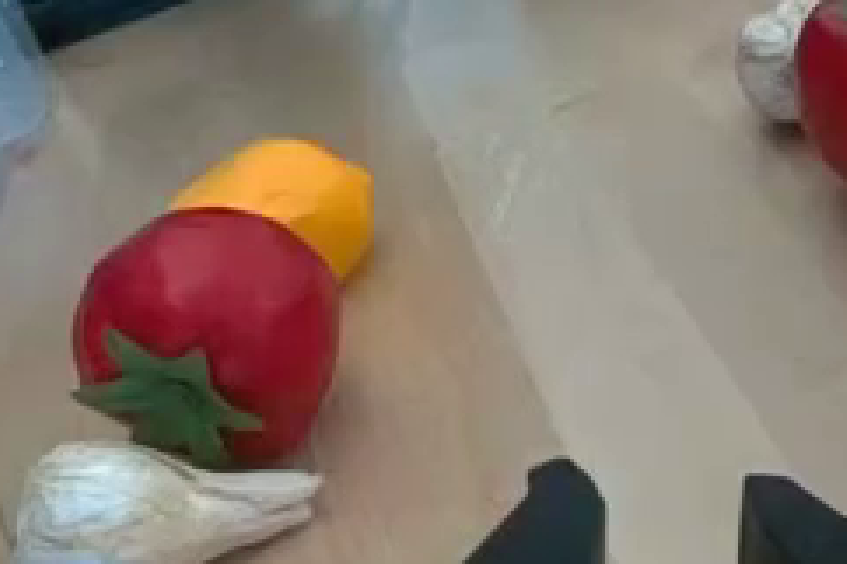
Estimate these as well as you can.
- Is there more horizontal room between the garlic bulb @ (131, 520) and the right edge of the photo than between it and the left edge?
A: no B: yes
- B
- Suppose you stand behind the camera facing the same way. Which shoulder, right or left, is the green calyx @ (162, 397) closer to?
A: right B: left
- B
